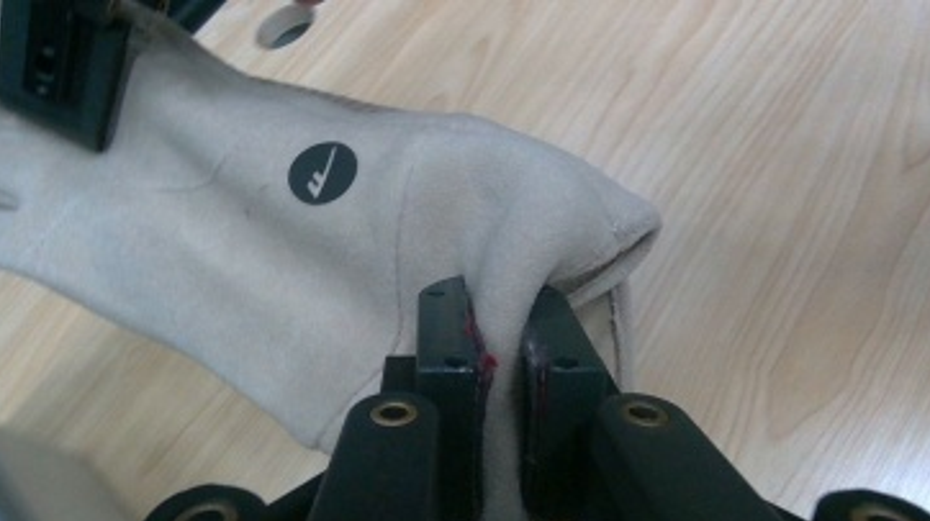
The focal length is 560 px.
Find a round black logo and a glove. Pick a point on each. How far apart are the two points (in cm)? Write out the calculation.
Round black logo: pixel (327, 165), depth ≈ 13.3 cm
Glove: pixel (276, 204), depth ≈ 13.4 cm
Gap in the image plane ≈ 1.5 cm
Depth gap = 13.4 − 13.3 = 0.1 cm
Total distance = √(gap in the image plane² + depth gap²) = √(1.5² + 0.1²) = 1.5 cm
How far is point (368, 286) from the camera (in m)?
0.12
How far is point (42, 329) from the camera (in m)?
0.34
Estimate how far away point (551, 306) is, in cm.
9.6
